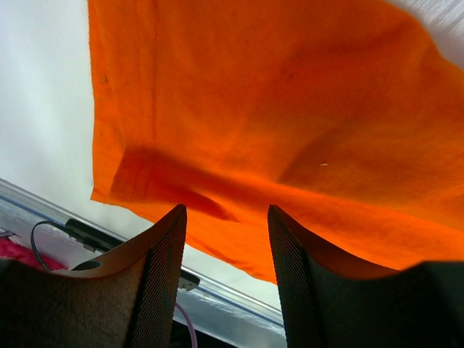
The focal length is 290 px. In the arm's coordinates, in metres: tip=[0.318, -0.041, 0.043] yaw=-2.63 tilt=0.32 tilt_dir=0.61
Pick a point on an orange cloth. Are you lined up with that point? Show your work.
Orange cloth: pixel (317, 109)
Spot straight below the gripper: (241, 170)
Gap right in the image ≈ 0.031 m
Gap up in the image ≈ 0.054 m
Image right, in the arm's axes = (cos(yaw), sin(yaw)) = (cos(-2.63), sin(-2.63)) = (-0.872, -0.490)
Image up, in the arm's axes = (-sin(yaw), cos(yaw)) = (0.490, -0.872)
Move = gap right × image right + gap up × image up = 0.031 × (-0.872, -0.490) + 0.054 × (0.490, -0.872) = (-0.001, -0.062) m
New position = tip + move = (0.318, -0.041) + (-0.001, -0.062) = (0.317, -0.103) m
Distance to move = √((-0.001)² + (-0.062)²) = 0.062 m
Lined up (within 0.02 m)? 0.062 ≥ 0.02, so no
